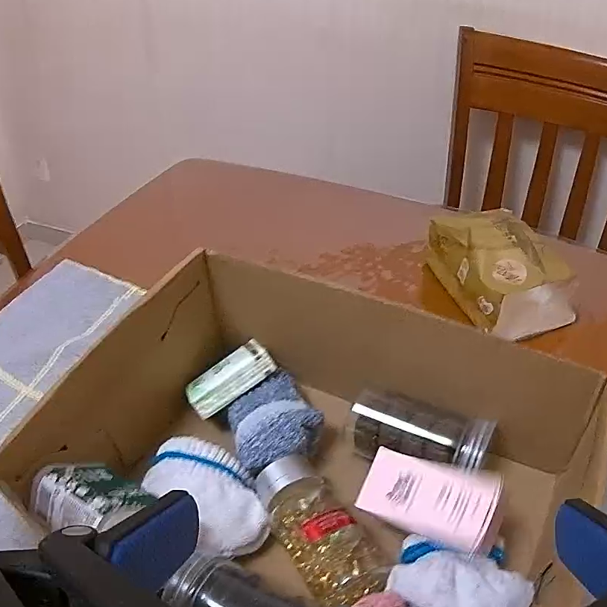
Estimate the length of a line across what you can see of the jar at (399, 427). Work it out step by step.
Actual size ≈ 9.1 cm
Opposite edges: (349, 423), (492, 436)
Apparent size = √((492 - 349)² + (436 - 423)²) = 144 px
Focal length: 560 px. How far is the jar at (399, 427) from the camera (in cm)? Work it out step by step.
Distance from the camera = focal length · actual size / apparent size = 560 · 9.1 / 144 = 35.4 cm
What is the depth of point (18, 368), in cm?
41.4
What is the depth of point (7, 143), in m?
1.536
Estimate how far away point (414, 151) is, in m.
1.104
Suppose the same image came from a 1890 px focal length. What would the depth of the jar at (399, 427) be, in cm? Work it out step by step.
Distance from the camera = focal length · actual size / apparent size = 1890 · 9.1 / 144 = 119.4 cm
